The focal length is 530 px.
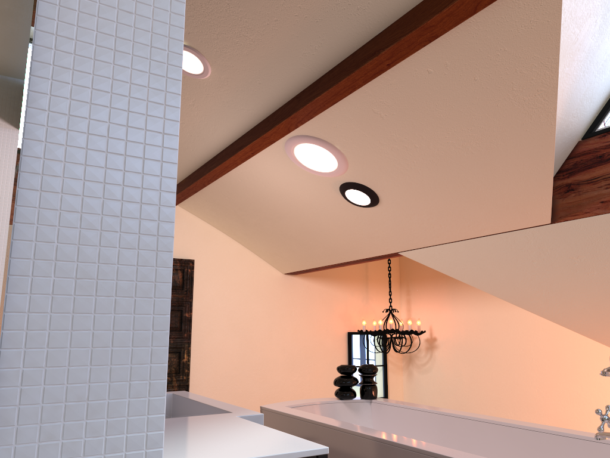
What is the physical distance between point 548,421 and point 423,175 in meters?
2.39

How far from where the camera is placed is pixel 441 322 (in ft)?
15.8

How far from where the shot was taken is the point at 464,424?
258cm

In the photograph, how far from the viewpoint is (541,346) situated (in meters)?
3.94

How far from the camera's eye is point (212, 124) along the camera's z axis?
2925 mm

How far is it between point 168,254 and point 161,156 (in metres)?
0.12

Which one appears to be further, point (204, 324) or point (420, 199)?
point (204, 324)

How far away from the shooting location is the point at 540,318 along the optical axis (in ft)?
13.0

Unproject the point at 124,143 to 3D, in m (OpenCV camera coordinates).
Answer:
(-0.21, -0.12, 0.61)

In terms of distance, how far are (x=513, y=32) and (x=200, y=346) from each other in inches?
127

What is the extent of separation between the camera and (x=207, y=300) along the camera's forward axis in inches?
168

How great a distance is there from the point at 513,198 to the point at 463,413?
1086 mm

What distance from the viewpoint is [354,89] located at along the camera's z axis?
218cm

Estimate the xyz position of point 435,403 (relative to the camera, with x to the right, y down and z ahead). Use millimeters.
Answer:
(1192, 1396, 4814)

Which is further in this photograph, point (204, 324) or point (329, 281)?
point (329, 281)

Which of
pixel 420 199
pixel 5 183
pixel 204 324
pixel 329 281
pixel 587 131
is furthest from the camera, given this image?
pixel 329 281

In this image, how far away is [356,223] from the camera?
10.8ft

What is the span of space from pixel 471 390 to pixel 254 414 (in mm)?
3567

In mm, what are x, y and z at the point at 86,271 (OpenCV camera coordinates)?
(-231, 22, 559)

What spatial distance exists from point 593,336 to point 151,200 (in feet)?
8.81

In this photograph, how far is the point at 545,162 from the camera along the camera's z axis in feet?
7.09

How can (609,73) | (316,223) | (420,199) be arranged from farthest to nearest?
(316,223) > (420,199) > (609,73)
